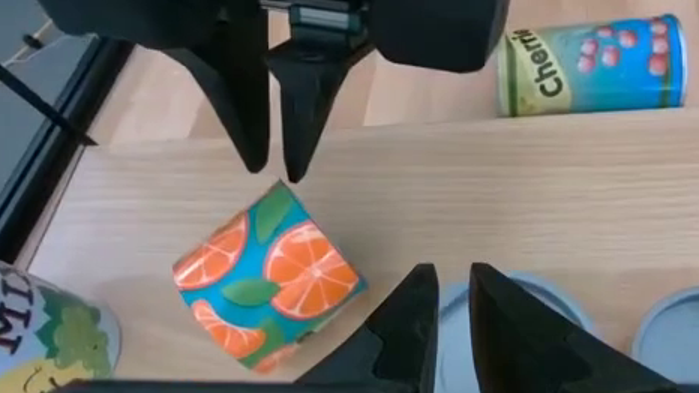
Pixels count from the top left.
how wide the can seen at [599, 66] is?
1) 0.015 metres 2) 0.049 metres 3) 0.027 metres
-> 2
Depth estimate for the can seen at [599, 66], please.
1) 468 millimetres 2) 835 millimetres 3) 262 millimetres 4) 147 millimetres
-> 3
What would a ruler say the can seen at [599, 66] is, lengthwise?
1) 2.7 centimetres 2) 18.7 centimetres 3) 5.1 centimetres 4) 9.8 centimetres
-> 4
